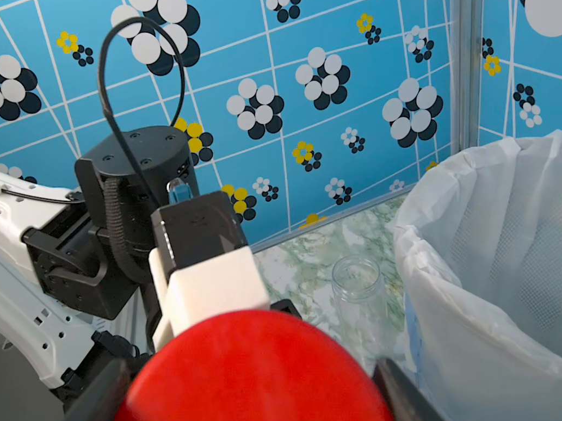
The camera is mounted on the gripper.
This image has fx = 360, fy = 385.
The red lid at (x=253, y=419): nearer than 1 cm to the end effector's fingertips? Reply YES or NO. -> NO
